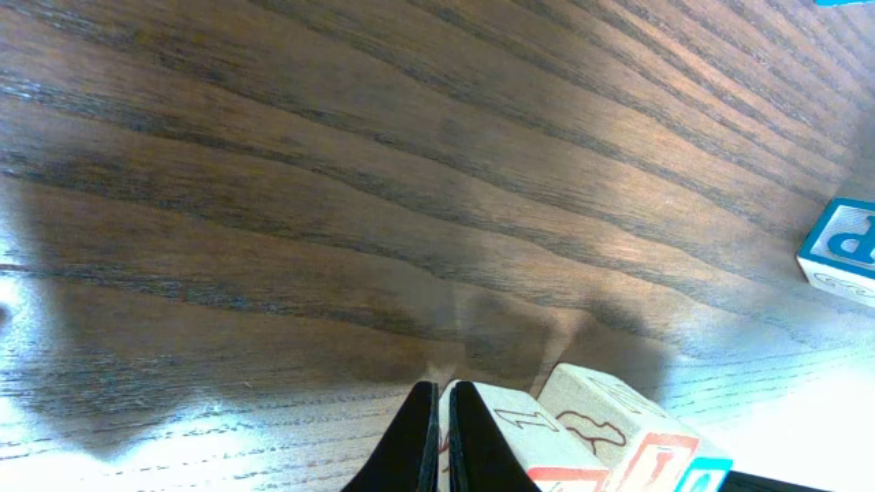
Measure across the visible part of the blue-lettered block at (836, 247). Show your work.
True size ≈ 3.9 cm
Endpoints: (836, 198), (836, 294)
Size in pixels = 294 − 198 = 96 px
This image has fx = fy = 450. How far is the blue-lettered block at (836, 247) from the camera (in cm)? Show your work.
Distance = focal length × true size ÷ size in pixels = 450 × 3.9 ÷ 96 = 18.3 cm
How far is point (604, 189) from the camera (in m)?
0.112
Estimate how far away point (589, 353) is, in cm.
13.2
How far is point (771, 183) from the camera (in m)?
0.151
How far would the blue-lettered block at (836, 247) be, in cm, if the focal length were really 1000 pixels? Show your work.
Distance = focal length × true size ÷ size in pixels = 1000 × 3.9 ÷ 96 = 40.6 cm
